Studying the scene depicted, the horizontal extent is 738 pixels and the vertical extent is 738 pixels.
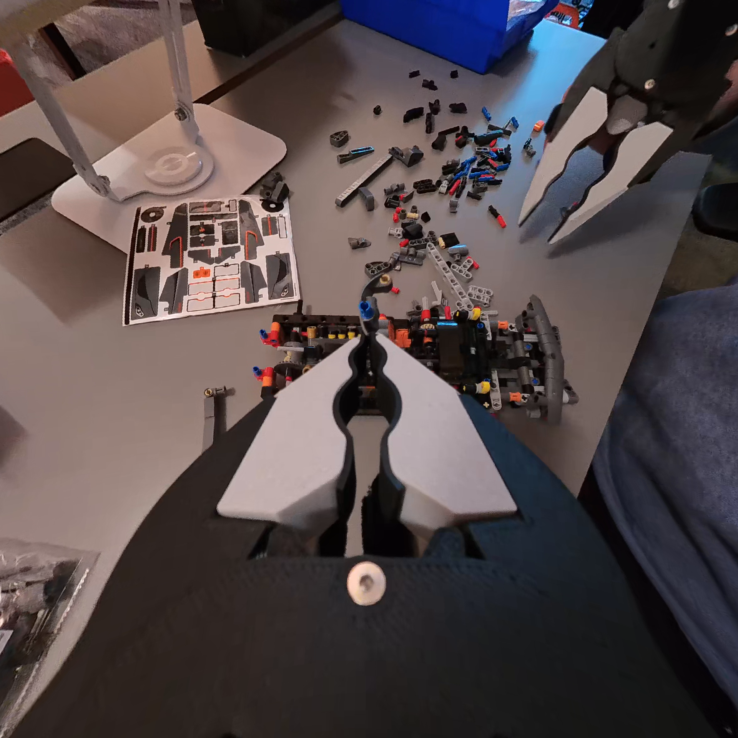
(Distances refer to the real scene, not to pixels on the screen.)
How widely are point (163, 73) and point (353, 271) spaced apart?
0.43 metres

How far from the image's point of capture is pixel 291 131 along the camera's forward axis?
39.4 centimetres

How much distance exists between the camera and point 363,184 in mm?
361

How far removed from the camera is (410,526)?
7.3cm

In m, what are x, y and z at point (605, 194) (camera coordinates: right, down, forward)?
(0.198, -0.146, 0.259)

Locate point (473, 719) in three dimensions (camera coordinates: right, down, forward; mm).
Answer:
(13, 42, 37)

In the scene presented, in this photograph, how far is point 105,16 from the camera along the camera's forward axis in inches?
76.88

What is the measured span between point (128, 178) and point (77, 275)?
12.7 cm

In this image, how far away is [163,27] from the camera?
0.959ft

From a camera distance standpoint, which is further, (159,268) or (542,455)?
(159,268)

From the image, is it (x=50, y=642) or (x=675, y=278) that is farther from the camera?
(x=675, y=278)

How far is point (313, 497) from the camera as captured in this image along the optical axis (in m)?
0.07

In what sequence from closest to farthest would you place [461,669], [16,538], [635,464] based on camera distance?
1. [461,669]
2. [16,538]
3. [635,464]

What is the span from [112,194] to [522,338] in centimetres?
43.0

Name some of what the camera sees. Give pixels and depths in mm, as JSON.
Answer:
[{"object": "plastic bag", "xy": [32, 599], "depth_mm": 190}, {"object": "sticker sheet", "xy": [211, 255], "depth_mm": 312}, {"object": "blue box", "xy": [439, 32], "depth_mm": 446}]

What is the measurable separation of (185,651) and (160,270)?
1.120 ft

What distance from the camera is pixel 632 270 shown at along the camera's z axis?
1.064 feet

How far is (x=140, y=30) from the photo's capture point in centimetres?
189.2
